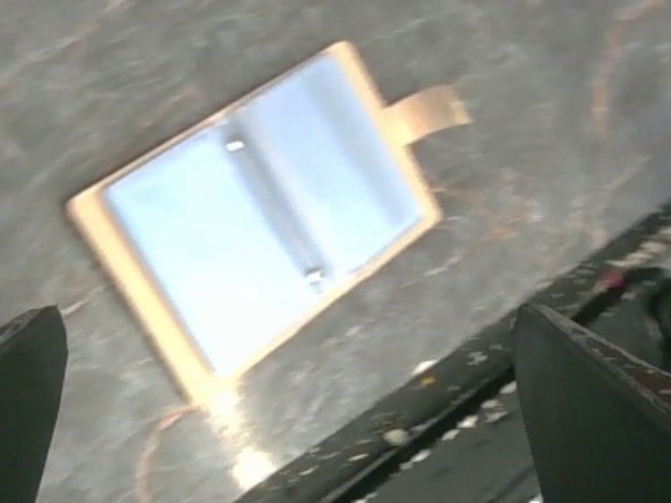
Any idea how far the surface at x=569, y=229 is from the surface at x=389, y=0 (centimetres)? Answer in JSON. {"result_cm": 16.5}
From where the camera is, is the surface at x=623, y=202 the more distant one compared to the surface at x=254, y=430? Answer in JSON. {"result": true}
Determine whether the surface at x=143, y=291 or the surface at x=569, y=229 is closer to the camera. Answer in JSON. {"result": "surface at x=143, y=291"}
